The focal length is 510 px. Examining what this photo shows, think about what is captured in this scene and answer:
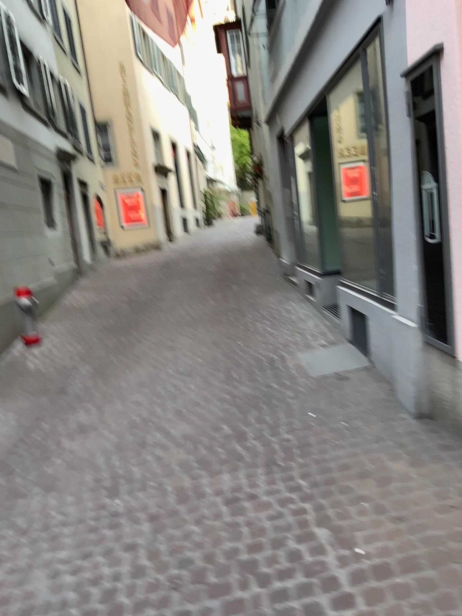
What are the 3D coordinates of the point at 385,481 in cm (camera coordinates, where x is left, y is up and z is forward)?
(-78, -89, 260)

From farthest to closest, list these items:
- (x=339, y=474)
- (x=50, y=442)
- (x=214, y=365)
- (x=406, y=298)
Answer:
1. (x=214, y=365)
2. (x=50, y=442)
3. (x=406, y=298)
4. (x=339, y=474)

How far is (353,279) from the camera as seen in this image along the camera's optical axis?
493 cm

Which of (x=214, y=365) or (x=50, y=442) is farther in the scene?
(x=214, y=365)

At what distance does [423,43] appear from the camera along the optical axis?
2598mm

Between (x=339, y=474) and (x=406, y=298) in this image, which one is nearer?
(x=339, y=474)

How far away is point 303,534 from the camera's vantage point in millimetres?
2334

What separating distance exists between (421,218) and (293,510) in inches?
67.5

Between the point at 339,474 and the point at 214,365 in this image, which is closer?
the point at 339,474

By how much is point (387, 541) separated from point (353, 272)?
3.10 metres

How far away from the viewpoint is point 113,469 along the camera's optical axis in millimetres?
3318

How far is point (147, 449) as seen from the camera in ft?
11.4

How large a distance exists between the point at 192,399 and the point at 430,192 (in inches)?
95.7

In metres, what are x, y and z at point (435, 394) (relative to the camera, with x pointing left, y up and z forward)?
(-1.20, -0.52, 3.02)

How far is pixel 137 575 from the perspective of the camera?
7.53 ft

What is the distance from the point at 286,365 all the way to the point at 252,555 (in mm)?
2414

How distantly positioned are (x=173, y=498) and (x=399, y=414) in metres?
1.52

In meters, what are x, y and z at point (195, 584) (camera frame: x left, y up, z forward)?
(0.16, -1.18, 2.17)

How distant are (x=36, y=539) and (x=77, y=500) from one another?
1.09ft

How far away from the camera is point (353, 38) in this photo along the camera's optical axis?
12.3ft

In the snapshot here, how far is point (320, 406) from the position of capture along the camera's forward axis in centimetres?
362

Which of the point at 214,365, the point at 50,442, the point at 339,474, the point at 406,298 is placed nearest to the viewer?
the point at 339,474

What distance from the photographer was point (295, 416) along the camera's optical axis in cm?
355
